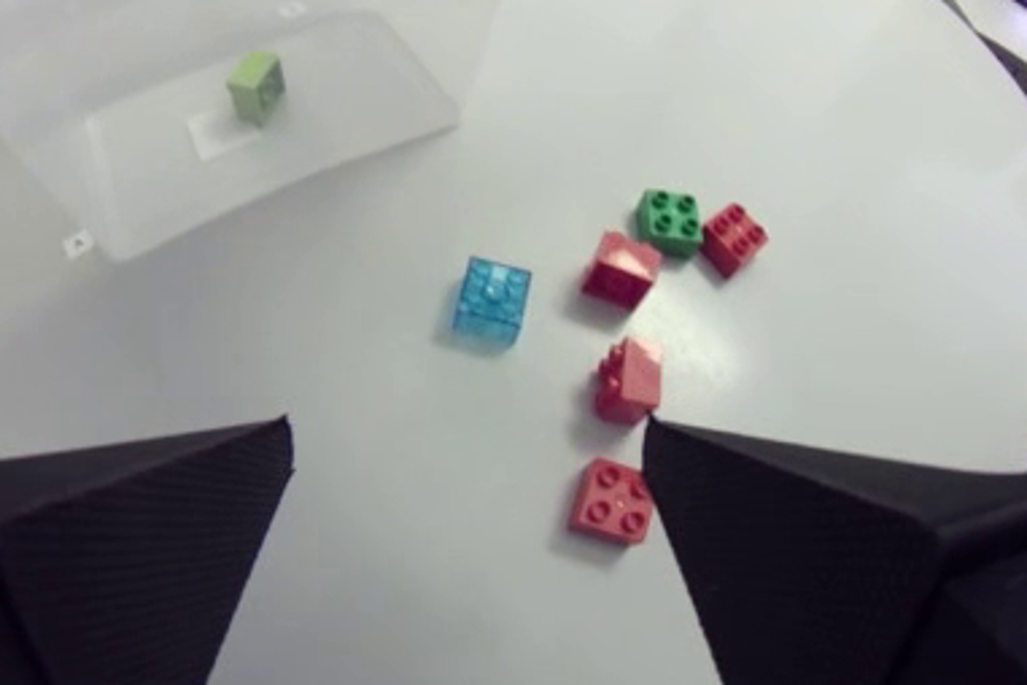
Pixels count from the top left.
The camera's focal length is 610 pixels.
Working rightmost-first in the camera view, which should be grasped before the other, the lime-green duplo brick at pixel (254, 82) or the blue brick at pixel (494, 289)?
the blue brick
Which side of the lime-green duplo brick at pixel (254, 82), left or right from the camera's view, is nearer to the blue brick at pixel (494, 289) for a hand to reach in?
right
